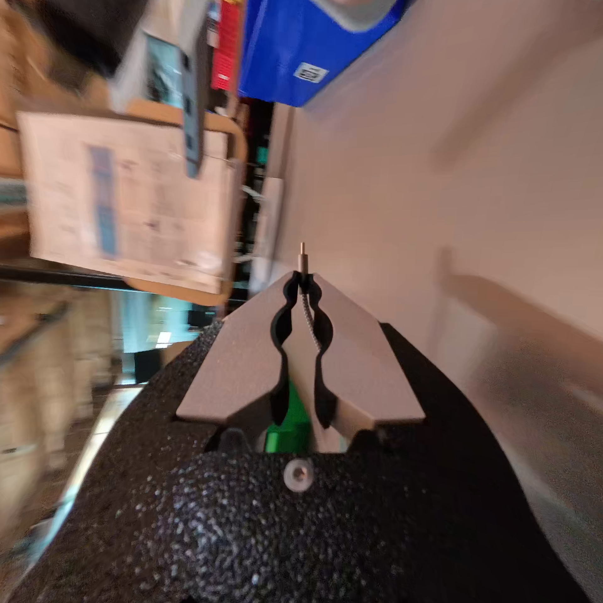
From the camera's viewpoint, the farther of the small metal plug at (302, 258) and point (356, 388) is the small metal plug at (302, 258).
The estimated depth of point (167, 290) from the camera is 20.6 inches.
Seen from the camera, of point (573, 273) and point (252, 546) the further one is point (573, 273).
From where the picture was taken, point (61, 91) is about 152.1 inches away.
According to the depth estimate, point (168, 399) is 2.7 inches from the camera.
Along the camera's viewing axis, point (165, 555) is 1.6 inches out.
